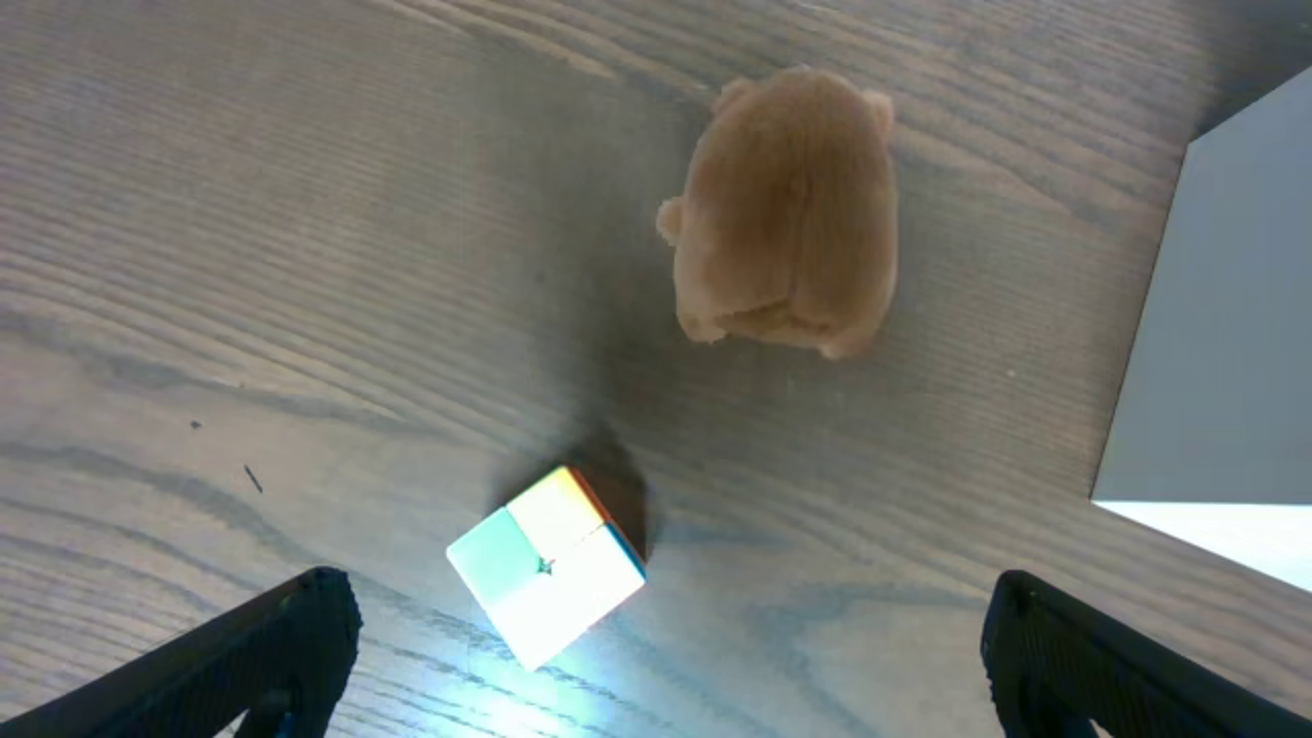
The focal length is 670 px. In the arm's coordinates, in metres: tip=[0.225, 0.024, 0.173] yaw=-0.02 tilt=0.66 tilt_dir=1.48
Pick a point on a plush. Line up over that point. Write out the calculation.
Plush: pixel (775, 226)
Going straight down, the gripper lands at: (637, 549)
Error right in the image ≈ 0.045 m
Error up in the image ≈ 0.108 m
Image right, in the arm's axes = (cos(yaw), sin(yaw)) = (cos(-0.02), sin(-0.02)) = (1.000, -0.020)
Image up, in the arm's axes = (-sin(yaw), cos(yaw)) = (0.020, 1.000)
Move = error right × image right + error up × image up = 0.045 × (1.000, -0.020) + 0.108 × (0.020, 1.000) = (0.047, 0.107) m
New position = tip + move = (0.225, 0.024) + (0.047, 0.107) = (0.272, 0.131) m
Length of the move = √(0.047² + 0.107²) = 0.117 m
Lined up already (within 0.02 m)? 0.117 ≥ 0.02, so no
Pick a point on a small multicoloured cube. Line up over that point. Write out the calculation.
Small multicoloured cube: pixel (544, 560)
Going straight down, the gripper lands at: (637, 549)
Error right in the image ≈ -0.031 m
Error up in the image ≈ -0.004 m
Image right, in the arm's axes = (cos(yaw), sin(yaw)) = (cos(-0.02), sin(-0.02)) = (1.000, -0.020)
Image up, in the arm's axes = (-sin(yaw), cos(yaw)) = (0.020, 1.000)
Move = error right × image right + error up × image up = -0.031 × (1.000, -0.020) + (-0.004) × (0.020, 1.000) = (-0.031, -0.003) m
New position = tip + move = (0.225, 0.024) + (-0.031, -0.003) = (0.194, 0.021) m
Length of the move = √((-0.031)² + (-0.003)²) = 0.031 m
Lined up already (within 0.02 m)? 0.031 ≥ 0.02, so no
